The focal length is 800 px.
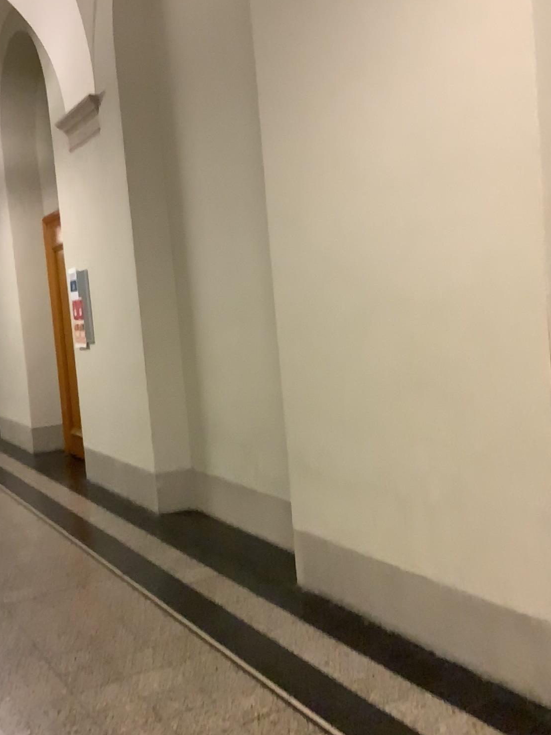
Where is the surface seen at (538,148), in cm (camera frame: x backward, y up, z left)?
(-253, 69, -83)

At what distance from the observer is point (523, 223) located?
258 centimetres

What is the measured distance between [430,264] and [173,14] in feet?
9.39

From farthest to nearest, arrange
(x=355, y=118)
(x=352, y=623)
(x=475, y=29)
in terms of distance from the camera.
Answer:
(x=352, y=623) > (x=355, y=118) > (x=475, y=29)

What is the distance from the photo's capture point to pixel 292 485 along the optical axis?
404cm

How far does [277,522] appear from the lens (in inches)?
185

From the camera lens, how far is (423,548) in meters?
3.21

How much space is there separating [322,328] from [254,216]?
4.07ft

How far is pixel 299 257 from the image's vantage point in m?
3.72

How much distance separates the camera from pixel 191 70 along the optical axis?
485cm

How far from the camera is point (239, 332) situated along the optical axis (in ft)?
15.6

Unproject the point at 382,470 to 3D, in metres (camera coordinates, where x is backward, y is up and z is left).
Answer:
(-3.37, -0.43, -0.45)

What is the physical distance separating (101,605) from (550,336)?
255cm

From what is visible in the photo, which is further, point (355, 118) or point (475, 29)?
point (355, 118)

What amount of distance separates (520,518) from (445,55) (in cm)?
162

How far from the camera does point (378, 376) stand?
10.9 feet

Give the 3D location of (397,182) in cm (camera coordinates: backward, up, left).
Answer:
(-307, 71, -47)

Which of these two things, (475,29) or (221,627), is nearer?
(475,29)

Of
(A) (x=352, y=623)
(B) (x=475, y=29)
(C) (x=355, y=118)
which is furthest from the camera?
(A) (x=352, y=623)

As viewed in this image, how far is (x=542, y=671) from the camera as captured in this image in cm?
272

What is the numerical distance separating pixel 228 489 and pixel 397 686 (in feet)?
7.25

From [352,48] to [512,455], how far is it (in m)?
1.73
